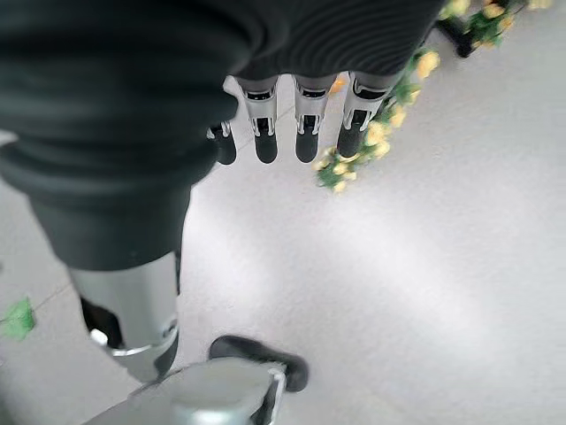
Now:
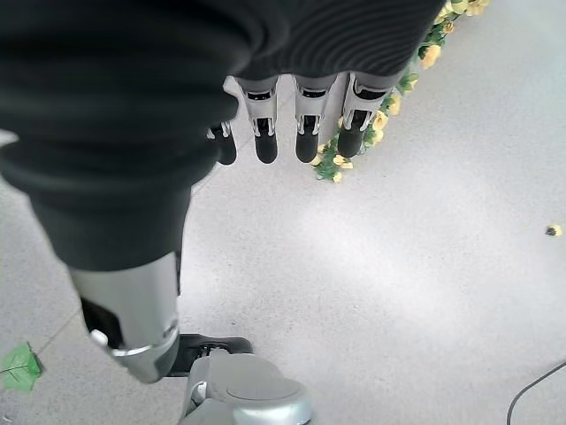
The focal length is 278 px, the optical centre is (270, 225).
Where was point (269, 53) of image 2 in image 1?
on the gripper
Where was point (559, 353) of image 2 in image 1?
out of view
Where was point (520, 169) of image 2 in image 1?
out of view
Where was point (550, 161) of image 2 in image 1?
out of view
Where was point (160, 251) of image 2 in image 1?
on the gripper
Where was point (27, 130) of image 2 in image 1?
on the gripper
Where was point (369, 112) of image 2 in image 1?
on the gripper
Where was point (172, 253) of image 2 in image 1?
on the gripper
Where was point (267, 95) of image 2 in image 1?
on the gripper
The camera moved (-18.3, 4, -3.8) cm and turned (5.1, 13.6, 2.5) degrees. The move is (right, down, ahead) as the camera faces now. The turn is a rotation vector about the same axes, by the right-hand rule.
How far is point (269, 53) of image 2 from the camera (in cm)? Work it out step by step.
Match in image 1: it moves with the camera, so can't triangulate
Estimated depth ~ 7.1 cm
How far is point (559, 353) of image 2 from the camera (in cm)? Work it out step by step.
Match in image 1: out of view, so can't triangulate
Estimated depth ~ 55.8 cm
